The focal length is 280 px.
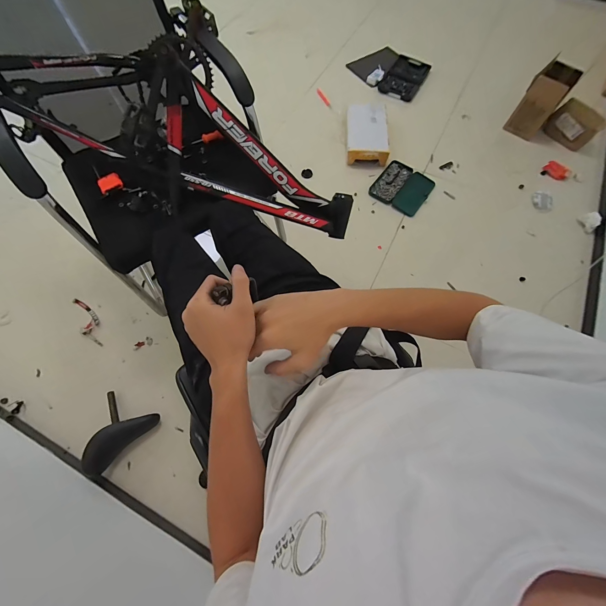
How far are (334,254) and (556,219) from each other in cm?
101.0

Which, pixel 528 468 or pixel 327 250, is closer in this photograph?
pixel 528 468

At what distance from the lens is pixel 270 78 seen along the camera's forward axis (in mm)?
1731

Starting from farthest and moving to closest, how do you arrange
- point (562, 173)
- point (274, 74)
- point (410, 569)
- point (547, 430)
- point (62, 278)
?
point (274, 74) > point (562, 173) > point (62, 278) > point (547, 430) > point (410, 569)

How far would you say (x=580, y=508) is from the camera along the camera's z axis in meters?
0.167

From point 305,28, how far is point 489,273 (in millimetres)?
1955

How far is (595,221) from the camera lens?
1214 mm

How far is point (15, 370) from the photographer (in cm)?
103.0

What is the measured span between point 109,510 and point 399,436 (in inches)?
35.38

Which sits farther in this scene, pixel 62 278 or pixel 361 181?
pixel 361 181

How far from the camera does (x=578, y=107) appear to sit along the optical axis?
52.34 inches

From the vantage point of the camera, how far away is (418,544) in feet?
0.601

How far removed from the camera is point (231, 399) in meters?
0.320

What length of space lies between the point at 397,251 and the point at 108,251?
3.416 ft

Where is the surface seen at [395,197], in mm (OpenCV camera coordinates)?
(427, -487, 1297)

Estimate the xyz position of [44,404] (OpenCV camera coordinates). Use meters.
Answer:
(-0.898, 0.351, 0.975)

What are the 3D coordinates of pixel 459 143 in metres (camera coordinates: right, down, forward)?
(0.781, -0.797, 1.403)

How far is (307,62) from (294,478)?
2.128 meters

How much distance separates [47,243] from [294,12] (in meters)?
2.182

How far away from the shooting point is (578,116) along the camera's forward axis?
1324mm

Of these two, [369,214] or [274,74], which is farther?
[274,74]

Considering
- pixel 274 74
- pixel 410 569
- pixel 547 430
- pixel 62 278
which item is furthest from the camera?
pixel 274 74

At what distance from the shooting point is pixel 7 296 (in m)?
1.098
